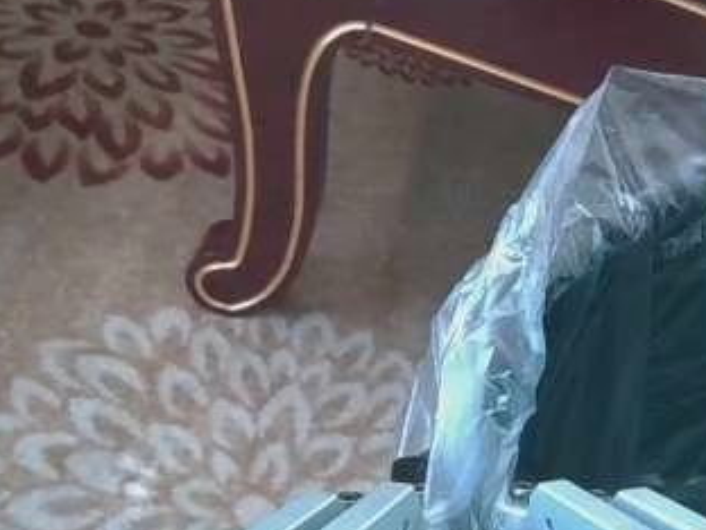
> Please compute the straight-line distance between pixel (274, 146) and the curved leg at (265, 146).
7mm
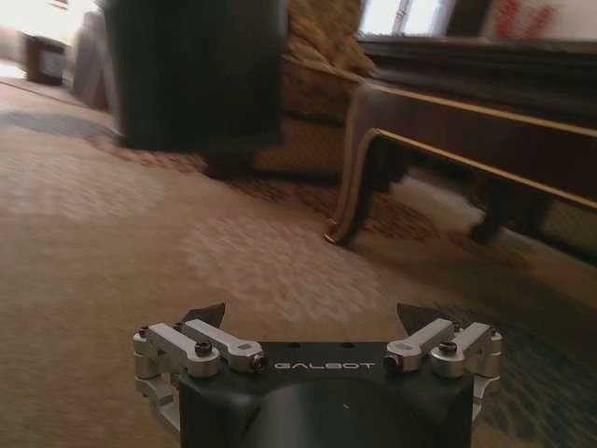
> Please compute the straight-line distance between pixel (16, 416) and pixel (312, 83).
1104mm
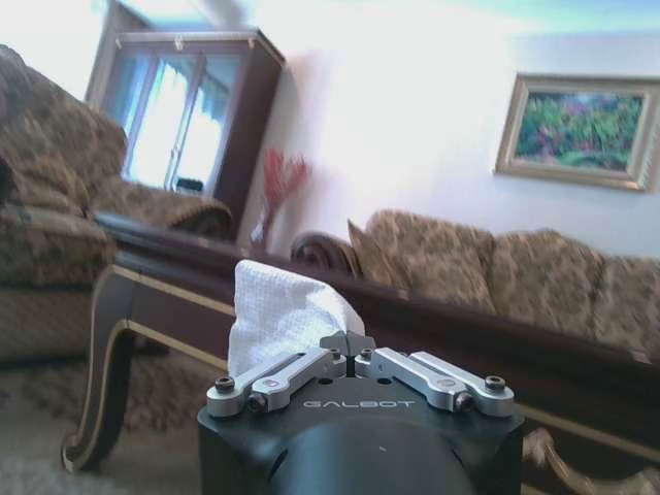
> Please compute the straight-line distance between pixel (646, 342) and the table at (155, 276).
2064mm
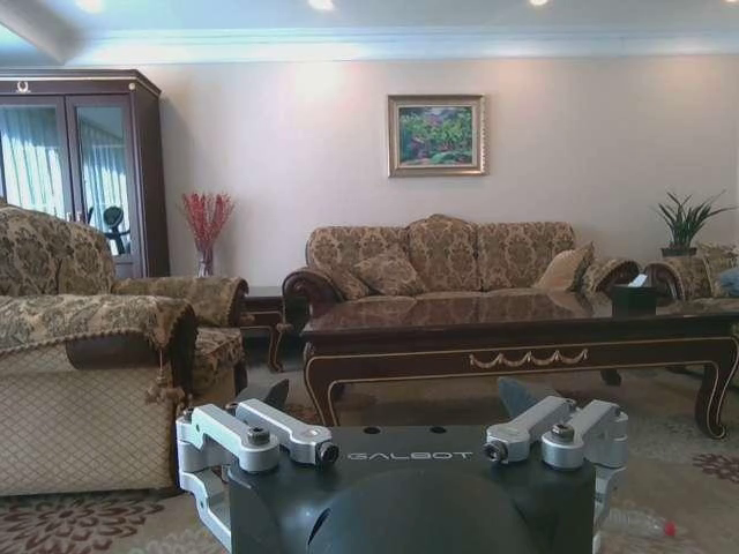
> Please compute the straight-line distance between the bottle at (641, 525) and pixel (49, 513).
1753mm
